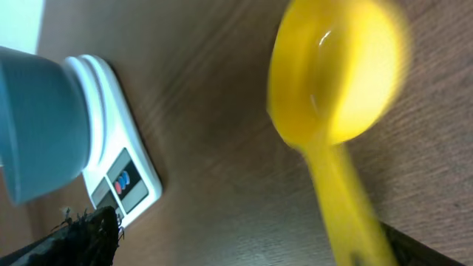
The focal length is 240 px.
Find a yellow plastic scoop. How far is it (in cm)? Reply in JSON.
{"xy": [341, 59], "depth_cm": 12.0}
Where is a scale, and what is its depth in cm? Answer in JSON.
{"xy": [123, 187], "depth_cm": 26.6}
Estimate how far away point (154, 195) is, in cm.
23.5
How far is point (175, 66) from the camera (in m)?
0.216
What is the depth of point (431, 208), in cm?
10.5
